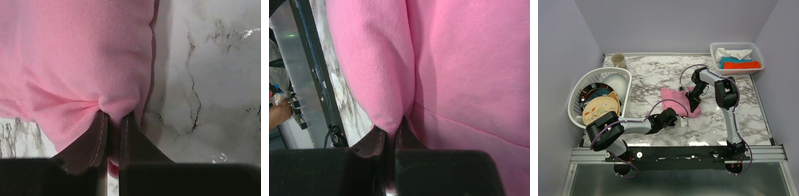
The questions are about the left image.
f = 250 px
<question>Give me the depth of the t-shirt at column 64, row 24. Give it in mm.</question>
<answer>119</answer>
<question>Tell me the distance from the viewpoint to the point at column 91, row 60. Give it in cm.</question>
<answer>12.2</answer>
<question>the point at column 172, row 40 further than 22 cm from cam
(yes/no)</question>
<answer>no</answer>
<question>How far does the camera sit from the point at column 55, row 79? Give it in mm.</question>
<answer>137</answer>
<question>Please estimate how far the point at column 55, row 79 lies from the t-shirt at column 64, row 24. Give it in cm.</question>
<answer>3.3</answer>
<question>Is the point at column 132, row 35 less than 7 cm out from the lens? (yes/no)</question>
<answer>no</answer>
